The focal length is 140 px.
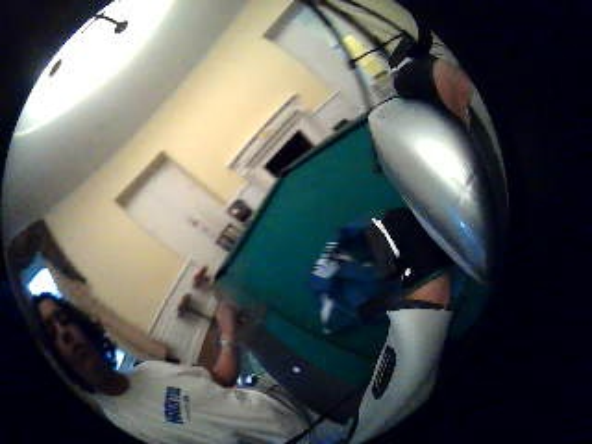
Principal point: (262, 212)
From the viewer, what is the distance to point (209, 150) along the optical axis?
8.203 ft

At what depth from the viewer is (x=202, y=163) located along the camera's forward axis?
2.543 metres
